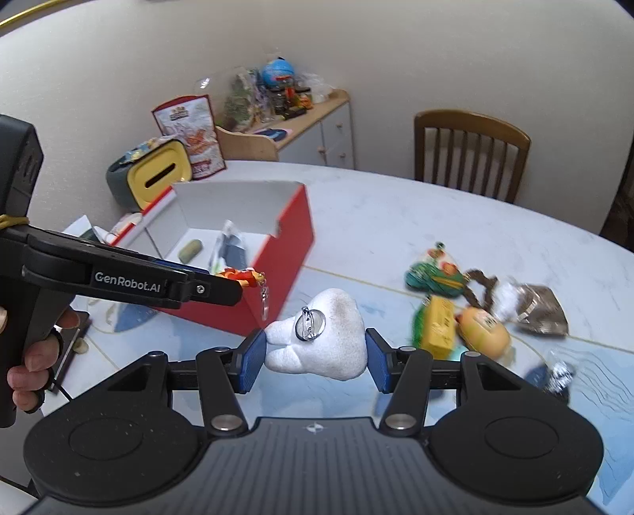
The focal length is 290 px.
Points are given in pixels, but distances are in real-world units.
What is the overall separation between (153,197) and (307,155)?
49.8cm

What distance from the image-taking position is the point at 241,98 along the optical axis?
34.86 inches

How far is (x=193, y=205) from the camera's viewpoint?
528 millimetres

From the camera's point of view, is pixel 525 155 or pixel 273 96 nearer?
pixel 525 155

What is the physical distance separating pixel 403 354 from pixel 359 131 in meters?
1.28

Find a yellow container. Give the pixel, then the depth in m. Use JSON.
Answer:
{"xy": [158, 172], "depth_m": 0.613}

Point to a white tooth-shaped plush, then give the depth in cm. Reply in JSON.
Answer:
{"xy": [325, 336], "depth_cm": 13.0}

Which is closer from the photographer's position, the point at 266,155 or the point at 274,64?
the point at 266,155

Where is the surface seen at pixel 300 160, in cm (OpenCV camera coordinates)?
(-4.2, -31.9, 87.4)

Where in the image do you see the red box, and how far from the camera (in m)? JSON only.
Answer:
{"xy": [289, 253], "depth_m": 0.403}

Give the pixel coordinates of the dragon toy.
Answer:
(242,275)

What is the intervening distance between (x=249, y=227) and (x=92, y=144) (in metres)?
0.52

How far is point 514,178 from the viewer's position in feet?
2.89

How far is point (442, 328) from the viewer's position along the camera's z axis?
12.19 inches

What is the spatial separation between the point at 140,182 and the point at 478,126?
3.501 ft

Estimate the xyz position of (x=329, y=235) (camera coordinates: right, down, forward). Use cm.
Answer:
(2.6, -4.8, 50.3)

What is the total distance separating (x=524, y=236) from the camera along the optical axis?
44.0cm

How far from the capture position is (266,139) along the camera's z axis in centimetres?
72.9

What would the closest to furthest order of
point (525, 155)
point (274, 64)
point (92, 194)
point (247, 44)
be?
point (92, 194) → point (525, 155) → point (247, 44) → point (274, 64)

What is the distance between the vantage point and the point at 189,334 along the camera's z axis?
0.39 m

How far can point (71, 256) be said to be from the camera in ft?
0.31
